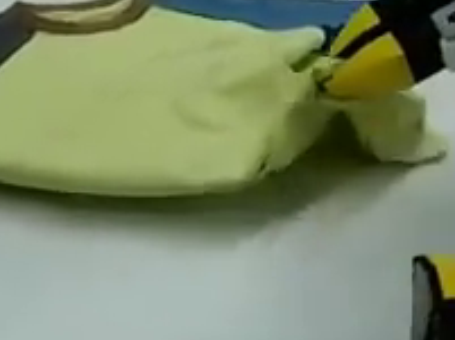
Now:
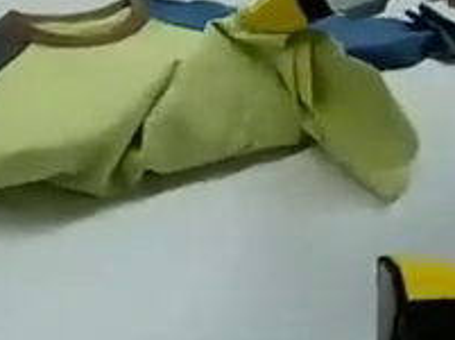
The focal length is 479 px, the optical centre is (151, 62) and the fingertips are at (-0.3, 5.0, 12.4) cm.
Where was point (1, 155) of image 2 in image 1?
[12, 138]
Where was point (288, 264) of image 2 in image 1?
[303, 244]
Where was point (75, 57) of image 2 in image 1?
[81, 44]
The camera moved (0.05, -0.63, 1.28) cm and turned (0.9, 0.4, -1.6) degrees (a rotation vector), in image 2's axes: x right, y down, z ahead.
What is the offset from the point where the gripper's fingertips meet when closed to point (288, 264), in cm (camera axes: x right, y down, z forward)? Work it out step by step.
Same point in image 1: (303, 244)
Lens distortion: too large to triangulate
Estimated depth ≈ 22.3 cm
Right of the camera ≈ 7.0 cm
Down from the camera ≈ 10.3 cm
From the fingertips = (right, down, depth) − fingertips = (7.0, 10.3, 22.3) − (-0.3, 5.0, 12.4) = (7.3, 5.3, 9.9) cm
If I closed now, would that point be between the fingertips? no
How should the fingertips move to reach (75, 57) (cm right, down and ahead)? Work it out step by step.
Same point in image 1: (81, 44)
Lens distortion: small
Corrected for the turn = (81, 44) rotated by (-0.9, -0.4, 1.6) degrees = (78, 50)
Shift in y = 50 − 57 = -7 px, too small to triangulate
Estimated depth ≈ 37.1 cm
Right of the camera = (x − centre x) × depth / focal length = (75 − 151) × 37.1 / 479 = -5.9 cm
Down from the camera = (y − centre y) × depth / focal length = (57 − 62) × 37.1 / 479 = -0.4 cm
From the fingertips = (right, down, depth) − fingertips = (-5.9, -0.4, 37.1) − (-0.3, 5.0, 12.4) = (-5.6, -5.4, 24.7) cm
If I closed now, would that point be between the fingertips? no
